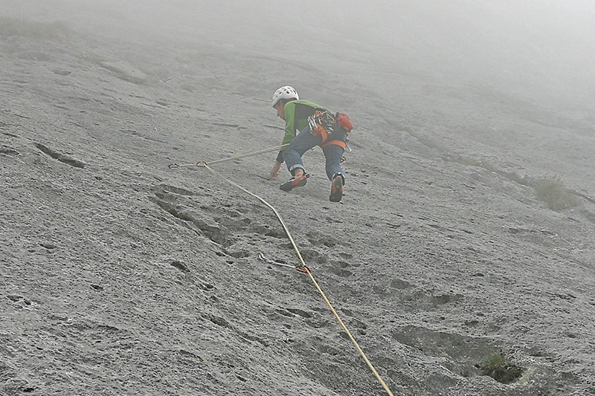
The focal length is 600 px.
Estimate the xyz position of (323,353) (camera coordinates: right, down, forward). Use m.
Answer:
(0.25, 1.50, 5.80)

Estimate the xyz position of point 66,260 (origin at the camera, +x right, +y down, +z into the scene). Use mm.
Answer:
(-2161, 584, 5525)

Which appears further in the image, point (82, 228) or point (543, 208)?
point (543, 208)

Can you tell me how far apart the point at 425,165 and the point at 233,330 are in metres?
9.72

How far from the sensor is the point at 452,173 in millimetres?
13870

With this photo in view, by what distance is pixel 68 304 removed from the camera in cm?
481

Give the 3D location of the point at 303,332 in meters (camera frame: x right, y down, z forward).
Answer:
(0.06, 1.35, 6.00)

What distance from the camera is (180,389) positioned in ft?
13.7

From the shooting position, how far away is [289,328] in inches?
236

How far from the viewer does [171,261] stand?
623 centimetres

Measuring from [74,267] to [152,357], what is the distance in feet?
4.96

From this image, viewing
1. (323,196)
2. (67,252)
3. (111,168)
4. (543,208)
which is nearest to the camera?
(67,252)

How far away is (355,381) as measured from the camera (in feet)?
18.4

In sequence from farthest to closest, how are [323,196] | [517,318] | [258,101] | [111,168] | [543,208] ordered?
1. [258,101]
2. [543,208]
3. [323,196]
4. [111,168]
5. [517,318]

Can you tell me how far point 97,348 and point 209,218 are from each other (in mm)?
3631

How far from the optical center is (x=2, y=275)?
4.93 metres

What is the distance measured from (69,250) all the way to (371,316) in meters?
3.38

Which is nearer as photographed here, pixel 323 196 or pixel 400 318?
pixel 400 318

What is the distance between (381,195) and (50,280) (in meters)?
7.24

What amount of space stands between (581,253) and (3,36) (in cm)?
1761

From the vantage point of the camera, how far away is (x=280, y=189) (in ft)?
32.8

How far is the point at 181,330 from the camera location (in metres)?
4.96
